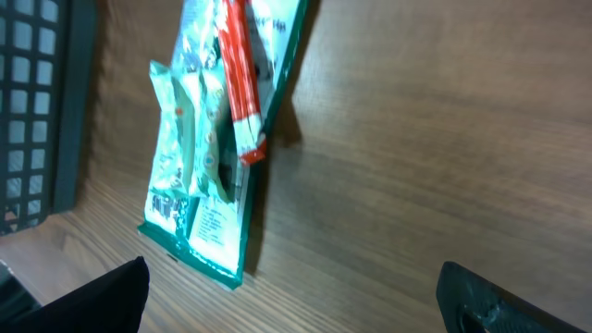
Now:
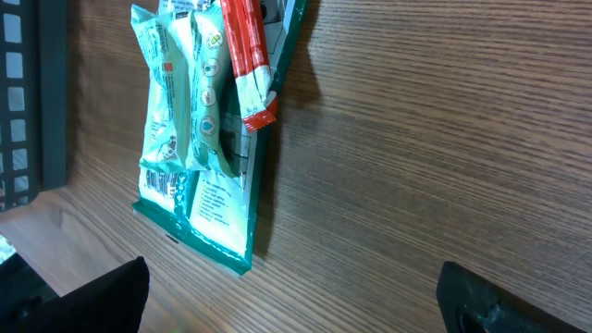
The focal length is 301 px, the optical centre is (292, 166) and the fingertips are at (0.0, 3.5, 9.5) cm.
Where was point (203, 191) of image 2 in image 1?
[202, 214]
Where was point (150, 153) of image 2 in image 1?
[158, 181]
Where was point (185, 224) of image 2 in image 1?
[184, 244]
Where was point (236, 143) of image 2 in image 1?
[232, 175]
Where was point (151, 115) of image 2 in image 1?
[160, 149]
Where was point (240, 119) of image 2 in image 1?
[235, 155]
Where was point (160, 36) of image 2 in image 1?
[174, 87]
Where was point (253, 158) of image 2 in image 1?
[246, 187]
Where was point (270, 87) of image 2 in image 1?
[260, 130]
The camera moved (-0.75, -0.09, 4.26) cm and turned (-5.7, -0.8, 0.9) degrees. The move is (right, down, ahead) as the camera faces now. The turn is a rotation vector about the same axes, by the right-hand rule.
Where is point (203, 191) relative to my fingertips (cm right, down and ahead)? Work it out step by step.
Match in image 1: (202, 214)
Lens distortion: small
With the camera's turn undone = (202, 214) rotated by (5.7, 0.8, -0.9) degrees = (208, 185)
Shift in y = 185 - 191 = -6 px, too small to triangulate
Depth by eye ≈ 24.5 cm
Right of the camera = (x - centre x) · depth / focal length = (203 - 292) · 24.5 / 301 = -7.2 cm
Down from the camera = (y - centre y) · depth / focal length = (191 - 166) · 24.5 / 301 = 2.0 cm
From the fingertips = (right, down, depth) - fingertips = (-7.2, 2.0, 24.5) - (0.0, 3.5, 9.5) = (-7.2, -1.5, 15.0) cm
Is that point where the fingertips would close? no
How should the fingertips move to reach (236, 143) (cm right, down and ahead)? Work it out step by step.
Match in image 1: (232, 175)
Lens distortion: small
With the camera's turn undone = (232, 175) rotated by (5.7, 0.8, -0.9) degrees = (236, 146)
Shift in y = 146 - 143 = 3 px, too small to triangulate
Depth by eye ≈ 20.9 cm
Right of the camera = (x - centre x) · depth / focal length = (236 - 292) · 20.9 / 301 = -3.9 cm
Down from the camera = (y - centre y) · depth / focal length = (143 - 166) · 20.9 / 301 = -1.6 cm
From the fingertips = (right, down, depth) - fingertips = (-3.9, -1.6, 20.9) - (0.0, 3.5, 9.5) = (-3.9, -5.1, 11.4) cm
Is that point where the fingertips would close? no
